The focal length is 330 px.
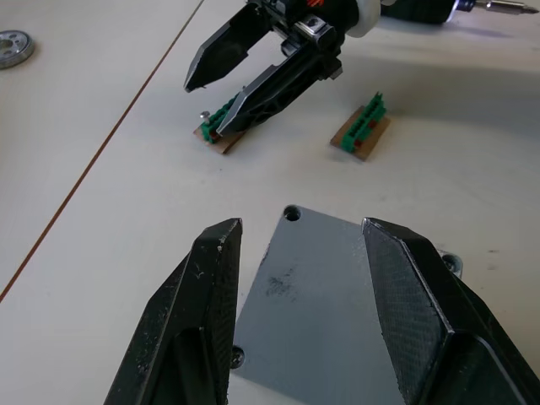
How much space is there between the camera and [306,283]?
0.426 feet

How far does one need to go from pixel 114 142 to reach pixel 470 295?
24.6 centimetres

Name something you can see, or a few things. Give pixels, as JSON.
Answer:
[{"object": "lid", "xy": [331, 288]}]

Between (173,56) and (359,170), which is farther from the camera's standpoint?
(173,56)

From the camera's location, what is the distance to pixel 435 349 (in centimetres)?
6.0

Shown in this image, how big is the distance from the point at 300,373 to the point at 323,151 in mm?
153

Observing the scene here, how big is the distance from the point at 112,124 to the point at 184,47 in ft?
0.338

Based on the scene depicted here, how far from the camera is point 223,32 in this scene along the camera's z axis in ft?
0.729

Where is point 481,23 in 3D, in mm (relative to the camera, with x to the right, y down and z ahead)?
(195, -165, 300)

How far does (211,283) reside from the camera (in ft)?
0.210

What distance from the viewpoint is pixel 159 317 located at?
61mm

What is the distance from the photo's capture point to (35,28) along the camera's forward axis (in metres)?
0.328

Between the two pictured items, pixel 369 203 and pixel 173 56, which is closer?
pixel 369 203

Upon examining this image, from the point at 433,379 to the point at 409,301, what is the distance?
0.015 m

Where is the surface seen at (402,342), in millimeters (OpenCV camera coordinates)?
(29, 31, 73)

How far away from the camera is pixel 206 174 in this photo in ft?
0.740

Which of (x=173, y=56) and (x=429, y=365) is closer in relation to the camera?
(x=429, y=365)

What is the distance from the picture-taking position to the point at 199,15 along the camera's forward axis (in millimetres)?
328
